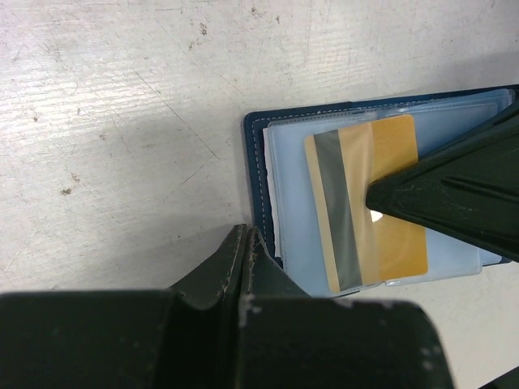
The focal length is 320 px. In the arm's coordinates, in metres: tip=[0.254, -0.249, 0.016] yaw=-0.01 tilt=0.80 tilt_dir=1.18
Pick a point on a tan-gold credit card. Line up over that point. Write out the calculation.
Tan-gold credit card: pixel (370, 247)
Where the gripper would land: (244, 232)
Error right in the image ~ 0.062 m
Error up in the image ~ -0.009 m
Image right, in the arm's axes = (cos(yaw), sin(yaw)) = (cos(-0.01), sin(-0.01)) = (1.000, -0.010)
Image up, in the arm's axes = (-sin(yaw), cos(yaw)) = (0.010, 1.000)
Move = error right * image right + error up * image up = 0.062 * (1.000, -0.010) + (-0.009) * (0.010, 1.000) = (0.062, -0.010) m
Goal = tip + move = (0.254, -0.249) + (0.062, -0.010) = (0.316, -0.259) m
Length of the move = sqrt(0.062**2 + (-0.010)**2) = 0.063 m
Already lined up (within 0.02 m)? 0.063 >= 0.02, so no
